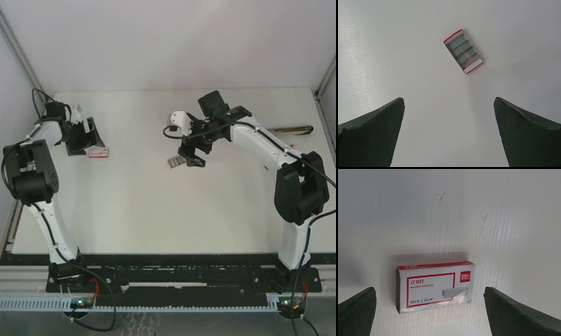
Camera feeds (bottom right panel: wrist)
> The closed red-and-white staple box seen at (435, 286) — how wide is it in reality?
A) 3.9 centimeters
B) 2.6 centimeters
A)
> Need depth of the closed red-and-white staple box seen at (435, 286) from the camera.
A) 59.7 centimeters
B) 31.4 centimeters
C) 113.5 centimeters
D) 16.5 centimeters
D)
